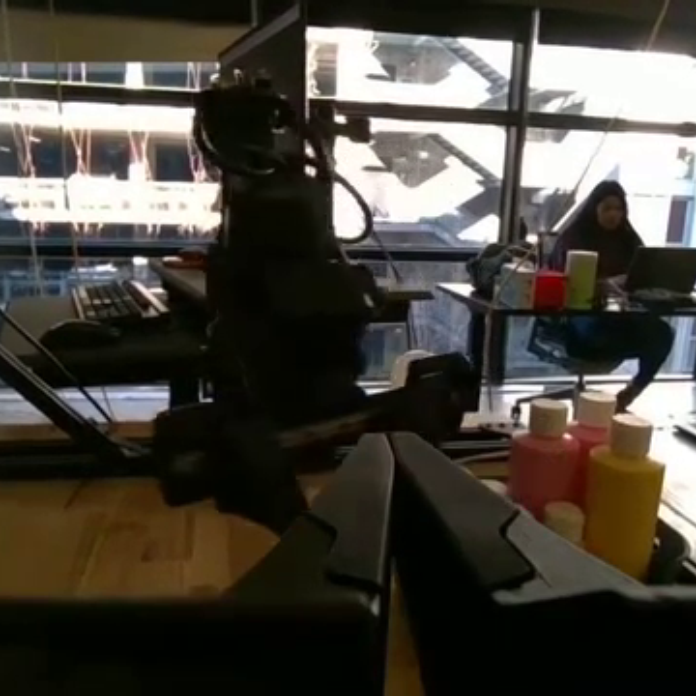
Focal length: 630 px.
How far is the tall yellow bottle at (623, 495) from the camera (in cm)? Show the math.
Physical span ≈ 4.6 cm
Edge pixels: (587, 490), (657, 500)
Span in the image = √((657 - 587)² + (500 - 490)²) = 71 px
Distance = focal length × physical span / span in the image = 630 × 4.6 / 71 = 40.8 cm
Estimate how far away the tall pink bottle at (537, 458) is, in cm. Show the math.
Physical span ≈ 4.6 cm
Edge pixels: (511, 456), (577, 463)
Span in the image = √((577 - 511)² + (463 - 456)²) = 66 px
Distance = focal length × physical span / span in the image = 630 × 4.6 / 66 = 43.9 cm
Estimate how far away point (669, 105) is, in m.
3.69
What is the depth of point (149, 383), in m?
1.03
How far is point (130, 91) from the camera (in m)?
3.30
